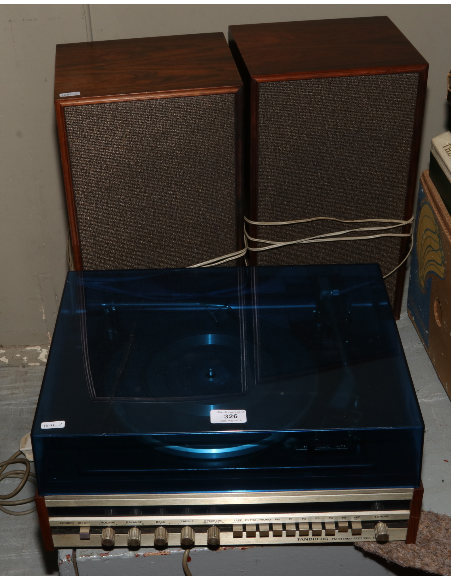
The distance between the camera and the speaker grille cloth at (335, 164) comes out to 4 ft.
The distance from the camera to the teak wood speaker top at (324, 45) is 4 ft.
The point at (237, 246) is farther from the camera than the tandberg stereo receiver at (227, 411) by 1 ft.
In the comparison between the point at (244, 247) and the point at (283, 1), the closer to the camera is the point at (244, 247).
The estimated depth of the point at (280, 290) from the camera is 4 ft.
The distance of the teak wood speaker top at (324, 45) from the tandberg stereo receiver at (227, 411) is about 2 ft.
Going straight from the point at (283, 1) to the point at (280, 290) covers 2 ft.
